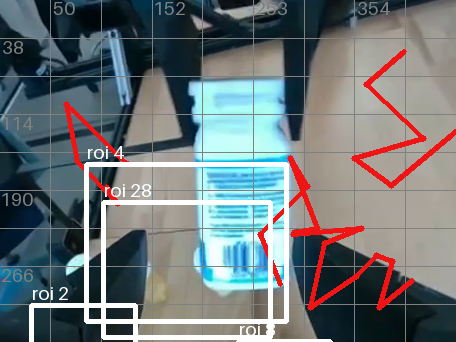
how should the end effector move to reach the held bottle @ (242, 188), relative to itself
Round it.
0.01 m to the right; 0.00 m up; 0.03 m forward
